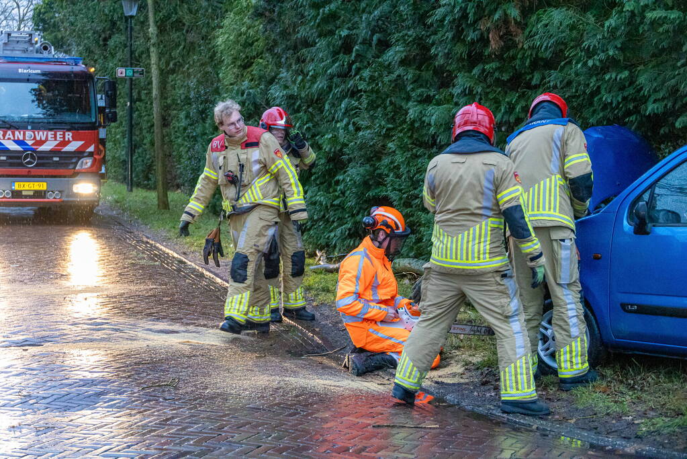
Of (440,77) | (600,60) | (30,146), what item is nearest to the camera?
(600,60)

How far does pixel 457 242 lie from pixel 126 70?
15.5m

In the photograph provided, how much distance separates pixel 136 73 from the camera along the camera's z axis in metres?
19.5

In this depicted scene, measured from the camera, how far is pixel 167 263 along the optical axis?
489 inches

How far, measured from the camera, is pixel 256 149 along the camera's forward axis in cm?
761

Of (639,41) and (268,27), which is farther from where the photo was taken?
(268,27)

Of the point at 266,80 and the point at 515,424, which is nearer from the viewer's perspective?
the point at 515,424

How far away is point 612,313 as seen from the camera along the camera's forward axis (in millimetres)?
5844

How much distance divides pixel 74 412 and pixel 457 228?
8.59 feet

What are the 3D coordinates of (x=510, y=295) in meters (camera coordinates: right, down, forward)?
(1.04, 0.41, 5.34)

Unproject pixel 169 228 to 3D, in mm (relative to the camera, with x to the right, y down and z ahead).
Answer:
(-3380, -26, 16562)

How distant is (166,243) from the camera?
14.8 meters

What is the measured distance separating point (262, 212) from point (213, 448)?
133 inches

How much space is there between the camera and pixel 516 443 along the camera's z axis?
480 cm

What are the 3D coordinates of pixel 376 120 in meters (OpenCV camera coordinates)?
(0.41, -1.37, 10.73)

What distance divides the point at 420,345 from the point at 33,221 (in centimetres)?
1406

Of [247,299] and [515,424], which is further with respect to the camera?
[247,299]

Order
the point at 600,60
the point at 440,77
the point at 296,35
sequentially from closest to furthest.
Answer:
the point at 600,60 → the point at 440,77 → the point at 296,35

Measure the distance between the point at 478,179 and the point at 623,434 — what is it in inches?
68.1

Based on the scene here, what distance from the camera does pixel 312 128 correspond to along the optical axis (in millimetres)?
12594

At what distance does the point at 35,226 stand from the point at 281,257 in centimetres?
951

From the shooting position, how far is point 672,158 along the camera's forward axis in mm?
5695

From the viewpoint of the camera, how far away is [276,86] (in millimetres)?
13516
